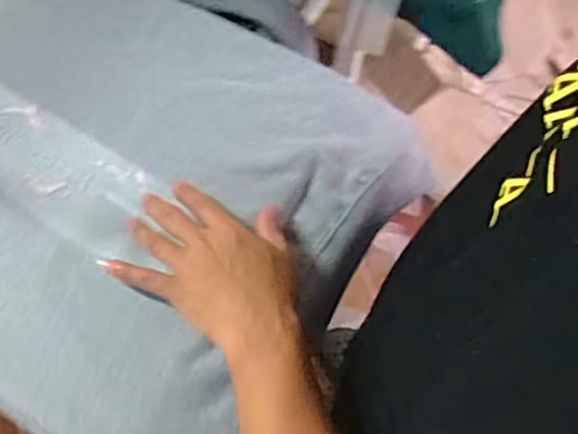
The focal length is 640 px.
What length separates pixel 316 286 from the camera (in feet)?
1.828

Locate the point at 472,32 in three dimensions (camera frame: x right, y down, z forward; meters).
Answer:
(0.189, -0.194, 0.708)

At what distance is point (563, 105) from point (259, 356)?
24.3 cm

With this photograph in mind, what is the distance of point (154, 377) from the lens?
502mm

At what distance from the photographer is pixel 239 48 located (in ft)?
2.069

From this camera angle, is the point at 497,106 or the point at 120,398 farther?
the point at 497,106

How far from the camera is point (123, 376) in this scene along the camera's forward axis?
499 millimetres

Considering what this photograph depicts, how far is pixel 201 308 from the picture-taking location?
18.87 inches

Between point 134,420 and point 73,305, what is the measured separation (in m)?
0.107

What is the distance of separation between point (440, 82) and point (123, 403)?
4.622 ft

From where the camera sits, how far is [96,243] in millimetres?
539

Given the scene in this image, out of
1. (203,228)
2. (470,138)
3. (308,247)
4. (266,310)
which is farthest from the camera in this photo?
(470,138)

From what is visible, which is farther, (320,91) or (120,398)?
(320,91)

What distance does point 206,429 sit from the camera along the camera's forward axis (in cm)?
49.5

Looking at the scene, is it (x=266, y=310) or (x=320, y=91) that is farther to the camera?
(x=320, y=91)

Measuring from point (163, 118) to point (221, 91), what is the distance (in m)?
0.062

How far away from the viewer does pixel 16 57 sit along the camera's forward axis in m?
0.613

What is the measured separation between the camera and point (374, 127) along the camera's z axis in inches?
24.09

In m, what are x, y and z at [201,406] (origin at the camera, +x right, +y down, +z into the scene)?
(-0.070, 0.148, 0.499)

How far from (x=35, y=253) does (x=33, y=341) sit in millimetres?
79

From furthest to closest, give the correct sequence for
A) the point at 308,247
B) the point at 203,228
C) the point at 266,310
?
the point at 308,247, the point at 203,228, the point at 266,310

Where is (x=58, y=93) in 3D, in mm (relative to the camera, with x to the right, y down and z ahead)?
(-224, -120, 599)

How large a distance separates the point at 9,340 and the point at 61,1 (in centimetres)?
35.7
